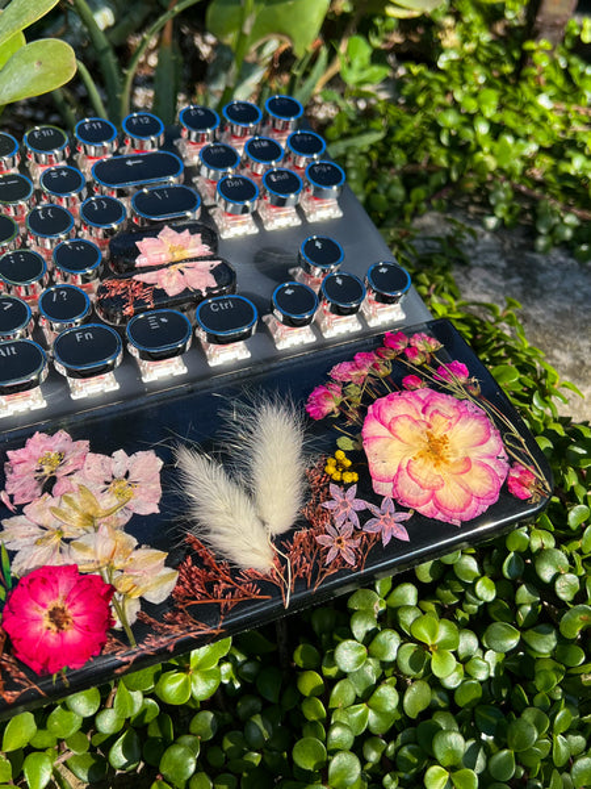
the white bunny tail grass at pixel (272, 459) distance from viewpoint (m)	0.369
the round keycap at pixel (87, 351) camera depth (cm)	37.5
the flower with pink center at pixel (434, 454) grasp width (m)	0.050
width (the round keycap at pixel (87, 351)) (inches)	0.9
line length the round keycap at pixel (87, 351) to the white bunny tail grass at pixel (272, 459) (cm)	7.0
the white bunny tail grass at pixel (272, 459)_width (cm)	2.1
